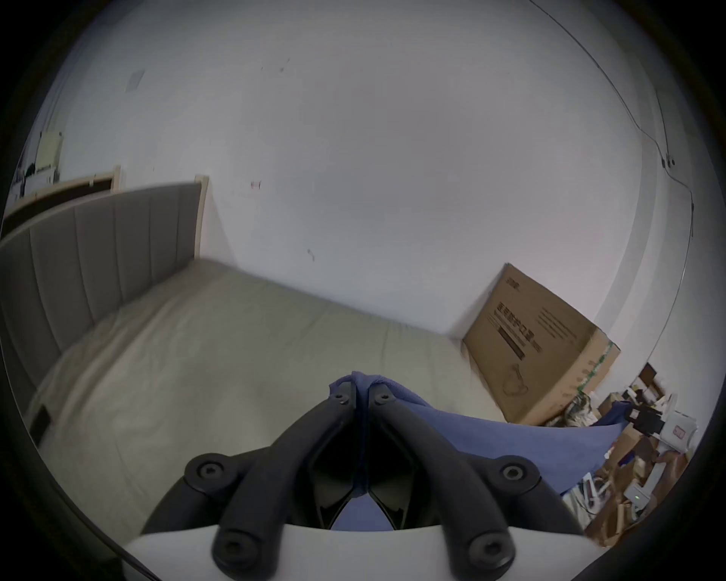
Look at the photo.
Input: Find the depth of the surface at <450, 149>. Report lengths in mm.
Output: Looking through the camera, the surface at <450, 149> is about 731 mm away.
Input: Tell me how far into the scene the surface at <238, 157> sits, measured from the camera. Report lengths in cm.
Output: The distance between the lens and the surface at <238, 157> is 72.2 cm.
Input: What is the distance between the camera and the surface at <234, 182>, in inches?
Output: In camera coordinates, the surface at <234, 182> has a depth of 30.4 in.
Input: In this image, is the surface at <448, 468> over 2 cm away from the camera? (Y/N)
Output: Y
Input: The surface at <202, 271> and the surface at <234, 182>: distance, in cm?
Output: In the real scene, the surface at <202, 271> and the surface at <234, 182> are separated by 42.9 cm, point to point.
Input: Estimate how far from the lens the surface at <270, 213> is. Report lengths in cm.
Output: The surface at <270, 213> has a depth from the camera of 84.6 cm.
